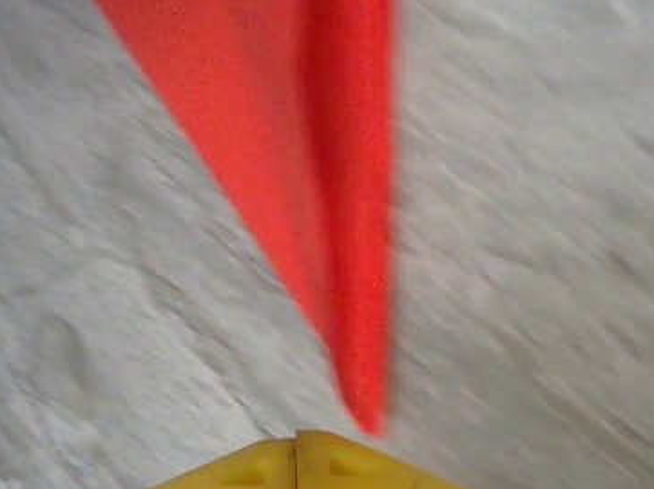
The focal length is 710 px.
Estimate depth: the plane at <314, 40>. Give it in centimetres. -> Approximately 10.8 cm.
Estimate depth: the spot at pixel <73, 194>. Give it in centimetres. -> Approximately 16.3 cm.
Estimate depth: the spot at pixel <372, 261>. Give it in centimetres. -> Approximately 11.1 cm.
